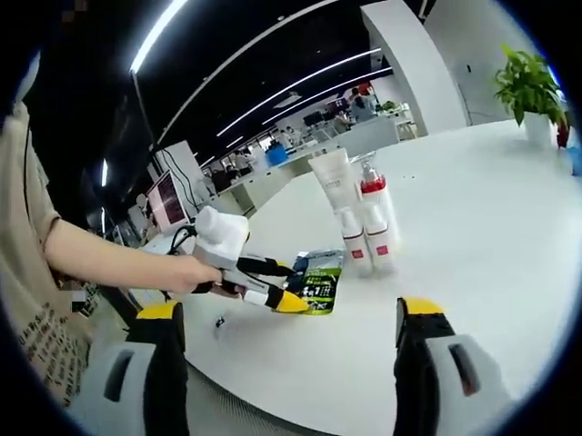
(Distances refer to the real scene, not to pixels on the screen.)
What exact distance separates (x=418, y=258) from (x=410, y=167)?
0.445 meters

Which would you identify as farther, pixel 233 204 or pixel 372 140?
pixel 233 204

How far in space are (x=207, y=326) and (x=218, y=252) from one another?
0.215 metres

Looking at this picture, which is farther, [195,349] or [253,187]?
[253,187]

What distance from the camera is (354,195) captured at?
0.902 feet

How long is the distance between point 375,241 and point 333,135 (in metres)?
3.695

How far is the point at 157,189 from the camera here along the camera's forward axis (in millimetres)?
702

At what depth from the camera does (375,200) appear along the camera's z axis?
248 millimetres

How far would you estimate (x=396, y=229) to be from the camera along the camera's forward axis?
269mm

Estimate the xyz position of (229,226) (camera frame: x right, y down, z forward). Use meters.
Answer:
(-0.077, 0.012, 0.239)

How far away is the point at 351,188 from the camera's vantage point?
27.3cm

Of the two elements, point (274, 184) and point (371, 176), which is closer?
point (371, 176)

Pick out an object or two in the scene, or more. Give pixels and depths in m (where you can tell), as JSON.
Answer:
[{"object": "potted plant", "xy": [527, 86]}, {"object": "upright bottles", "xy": [376, 238], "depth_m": 0.228}, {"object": "sachets", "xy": [318, 282], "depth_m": 0.313}, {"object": "monitor", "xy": [168, 200], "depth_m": 0.676}]

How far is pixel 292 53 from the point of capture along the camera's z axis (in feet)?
8.532

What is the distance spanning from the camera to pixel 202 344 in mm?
276

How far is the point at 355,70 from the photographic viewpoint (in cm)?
423.1

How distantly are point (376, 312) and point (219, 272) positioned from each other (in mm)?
217

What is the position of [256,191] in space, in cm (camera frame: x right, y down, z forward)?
(-54.1, -43.3, 313.9)
